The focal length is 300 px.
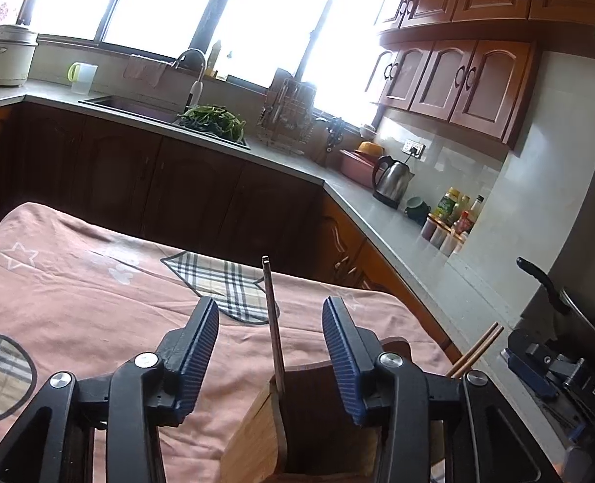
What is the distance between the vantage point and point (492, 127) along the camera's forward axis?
833 millimetres

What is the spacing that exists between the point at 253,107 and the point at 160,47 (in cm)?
74.7

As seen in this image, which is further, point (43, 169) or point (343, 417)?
point (43, 169)

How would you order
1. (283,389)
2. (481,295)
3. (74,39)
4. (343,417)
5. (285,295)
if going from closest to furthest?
(283,389) → (343,417) → (285,295) → (481,295) → (74,39)

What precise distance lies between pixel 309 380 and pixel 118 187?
4.065 ft

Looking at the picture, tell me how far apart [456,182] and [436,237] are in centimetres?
37.9

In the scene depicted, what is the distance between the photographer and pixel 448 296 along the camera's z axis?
696 mm

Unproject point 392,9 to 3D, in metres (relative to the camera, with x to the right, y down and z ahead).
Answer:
(0.596, -1.322, 1.307)

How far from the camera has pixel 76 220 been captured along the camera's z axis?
41.1 centimetres

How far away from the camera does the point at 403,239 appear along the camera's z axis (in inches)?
38.99

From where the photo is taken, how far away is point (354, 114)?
1.95 metres

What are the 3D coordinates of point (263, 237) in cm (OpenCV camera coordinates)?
(-15.4, -1.7, 138.9)

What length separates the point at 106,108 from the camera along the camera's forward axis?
39.56 inches

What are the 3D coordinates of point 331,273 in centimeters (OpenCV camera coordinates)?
(12.5, 11.6, 109.0)

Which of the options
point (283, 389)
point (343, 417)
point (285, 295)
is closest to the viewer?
point (283, 389)

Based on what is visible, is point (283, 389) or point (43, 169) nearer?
point (283, 389)

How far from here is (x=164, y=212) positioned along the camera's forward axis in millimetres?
1217

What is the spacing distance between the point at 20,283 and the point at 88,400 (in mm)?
340

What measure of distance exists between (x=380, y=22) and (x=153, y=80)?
1385 mm

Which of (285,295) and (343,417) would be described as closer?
(343,417)

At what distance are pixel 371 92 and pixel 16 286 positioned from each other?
1.86 meters

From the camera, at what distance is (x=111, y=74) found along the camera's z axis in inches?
50.06

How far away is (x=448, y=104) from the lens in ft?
3.43
